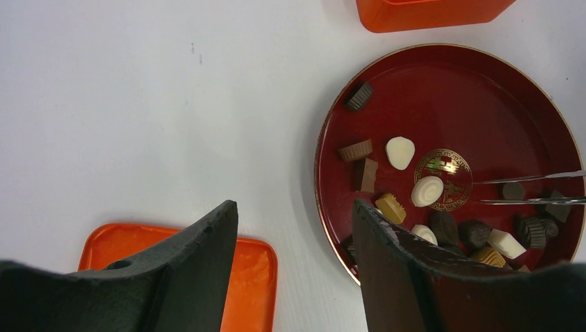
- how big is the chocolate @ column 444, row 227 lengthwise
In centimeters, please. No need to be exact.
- 4 centimeters
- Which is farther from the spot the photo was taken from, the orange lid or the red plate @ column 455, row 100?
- the red plate
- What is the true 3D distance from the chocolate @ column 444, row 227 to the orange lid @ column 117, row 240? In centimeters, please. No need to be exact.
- 33 centimeters
